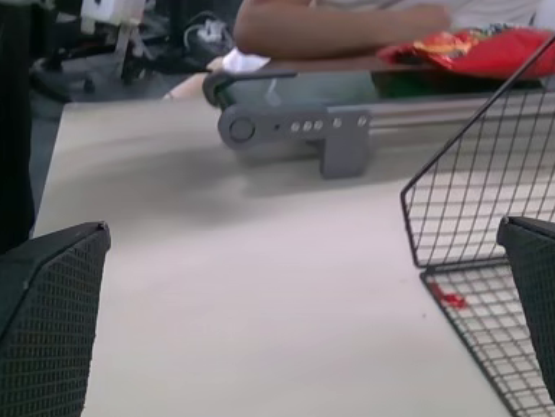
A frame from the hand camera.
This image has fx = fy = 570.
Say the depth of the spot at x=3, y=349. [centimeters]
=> 6.1 centimeters.
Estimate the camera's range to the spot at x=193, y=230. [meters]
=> 0.462 meters.
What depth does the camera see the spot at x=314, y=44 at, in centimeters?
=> 87.7 centimeters.
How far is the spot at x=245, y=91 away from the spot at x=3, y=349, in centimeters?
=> 48.9 centimeters.
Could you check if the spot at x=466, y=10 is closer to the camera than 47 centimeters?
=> Nope.
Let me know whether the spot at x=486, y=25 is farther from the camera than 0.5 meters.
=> Yep.
